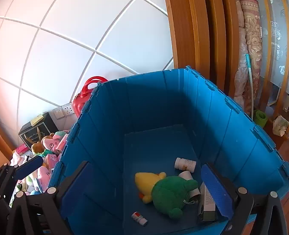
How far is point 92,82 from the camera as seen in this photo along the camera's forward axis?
669mm

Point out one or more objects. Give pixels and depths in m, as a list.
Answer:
- green-white box (207, 204): 0.275 m
- white bottle (185, 164): 0.442 m
- small red-and-white tube (139, 218): 0.324 m
- red bear-shaped case (84, 95): 0.629 m
- tall blue plastic crate (242, 134): 0.222 m

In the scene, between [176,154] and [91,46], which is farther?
[91,46]

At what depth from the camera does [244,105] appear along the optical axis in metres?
0.917

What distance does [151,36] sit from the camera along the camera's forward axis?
0.664 m

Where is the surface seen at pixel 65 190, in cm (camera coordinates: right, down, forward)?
(-5.1, 4.6, 6.4)

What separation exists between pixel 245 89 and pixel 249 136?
941 mm

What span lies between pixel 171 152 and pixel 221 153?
10.09 inches

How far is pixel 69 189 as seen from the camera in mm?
66

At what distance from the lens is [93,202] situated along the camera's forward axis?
238 mm

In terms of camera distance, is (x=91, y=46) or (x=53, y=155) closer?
(x=53, y=155)

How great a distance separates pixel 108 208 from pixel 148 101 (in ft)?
1.516

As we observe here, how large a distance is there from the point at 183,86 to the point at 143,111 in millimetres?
222

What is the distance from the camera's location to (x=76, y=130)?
0.908 ft

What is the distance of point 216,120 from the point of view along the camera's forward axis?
335 mm

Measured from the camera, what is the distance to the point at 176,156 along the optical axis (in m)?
0.521

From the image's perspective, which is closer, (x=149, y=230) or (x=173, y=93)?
(x=149, y=230)

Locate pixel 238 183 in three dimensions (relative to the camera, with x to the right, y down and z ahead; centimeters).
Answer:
(22.2, 15.2, 22.3)
